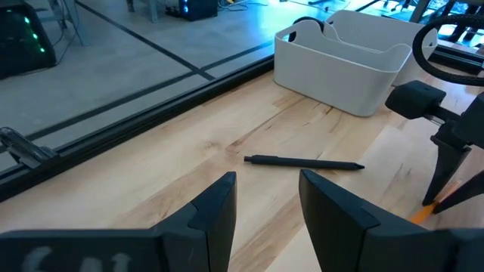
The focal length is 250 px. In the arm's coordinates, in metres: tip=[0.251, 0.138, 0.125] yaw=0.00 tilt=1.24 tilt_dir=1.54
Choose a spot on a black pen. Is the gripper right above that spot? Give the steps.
Black pen: at (258, 159)
Going straight down, the gripper lands: below the image
Offset right in the image ≈ 0.017 m
Offset up in the image ≈ 0.139 m
Image right, in the arm's axes = (cos(yaw), sin(yaw)) = (cos(0.00), sin(0.00)) = (1.000, 0.000)
Image up, in the arm's axes = (-sin(yaw), cos(yaw)) = (0.000, 1.000)
Move = offset right * image right + offset up * image up = 0.017 * (1.000, 0.000) + 0.139 * (0.000, 1.000) = (0.017, 0.139) m
Goal = tip + move = (0.251, 0.138) + (0.017, 0.139) = (0.268, 0.277) m
Length of the move = sqrt(0.017^2 + 0.139^2) = 0.140 m
Lined up (within 0.02 m)? 0.140 >= 0.02, so no
